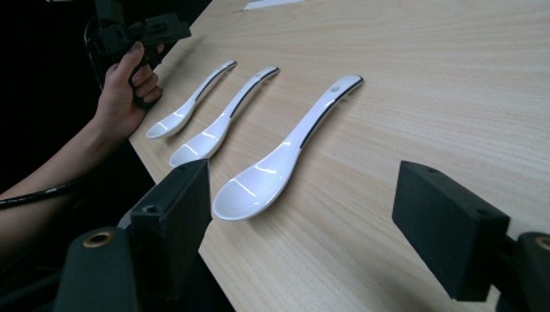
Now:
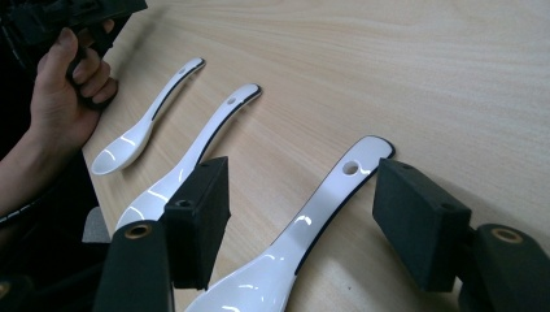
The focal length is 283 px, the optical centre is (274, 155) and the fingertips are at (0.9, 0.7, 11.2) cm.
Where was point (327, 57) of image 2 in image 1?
[323, 44]
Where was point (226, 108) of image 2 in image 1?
[253, 79]
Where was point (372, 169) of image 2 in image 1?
[348, 87]
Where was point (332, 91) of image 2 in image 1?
[326, 60]
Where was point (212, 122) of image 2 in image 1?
[241, 91]
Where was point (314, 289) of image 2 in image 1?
[312, 161]
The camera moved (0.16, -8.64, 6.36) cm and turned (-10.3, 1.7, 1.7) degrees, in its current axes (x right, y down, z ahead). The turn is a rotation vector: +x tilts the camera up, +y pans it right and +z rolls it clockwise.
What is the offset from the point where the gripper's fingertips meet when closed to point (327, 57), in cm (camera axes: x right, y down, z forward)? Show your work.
Same point in image 1: (323, 44)
Lens distortion: small
Without the rotation = (323, 44) rotated by (10.3, -1.7, -1.7) degrees = (314, -21)
Parallax in y = -21 − 57 = -78 px
Pixels from centre = -21 − 155 = -176 px
Depth = (focal length × move down − pixels from centre × move ahead) ÷ parallax = (283 × (-8.64) − (-176) × 6.36) ÷ (-78) = (-2445.12 − (-1119.36)) ÷ (-78) = -1325.76 ÷ (-78) = 17.0 cm
Right of the camera = (x − centre x) × depth ÷ focal length = (327 − 274) × 17.0 ÷ 283 = 3.2 cm
Down from the camera = (y − centre y) × depth ÷ focal length = (57 − 155) × 17.0 ÷ 283 = -5.9 cm
Offset = (right, down, depth) − fingertips = (3.2, -5.9, 17.0) − (0.9, 0.7, 11.2) = (2.3, -6.6, 5.8) cm
If I closed now, would that point be between the fingertips? no
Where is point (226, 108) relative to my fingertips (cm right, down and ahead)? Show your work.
Same point in image 1: (253, 79)
Lens distortion: small
Without the rotation = (253, 79) rotated by (10.3, -1.7, -1.7) degrees = (240, 22)
Parallax in y = 22 − 108 = -86 px
Pixels from centre = 22 − 155 = -133 px
Depth = (focal length × move down − pixels from centre × move ahead) ÷ parallax = (283 × (-8.64) − (-133) × 6.36) ÷ (-86) = (-2445.12 − (-845.88)) ÷ (-86) = -1599.24 ÷ (-86) = 18.6 cm
Right of the camera = (x − centre x) × depth ÷ focal length = (226 − 274) × 18.6 ÷ 283 = -3.2 cm
Down from the camera = (y − centre y) × depth ÷ focal length = (108 − 155) × 18.6 ÷ 283 = -3.1 cm
Offset = (right, down, depth) − fingertips = (-3.2, -3.1, 18.6) − (0.9, 0.7, 11.2) = (-4.1, -3.8, 7.4) cm
If I closed now, would that point be between the fingertips? no
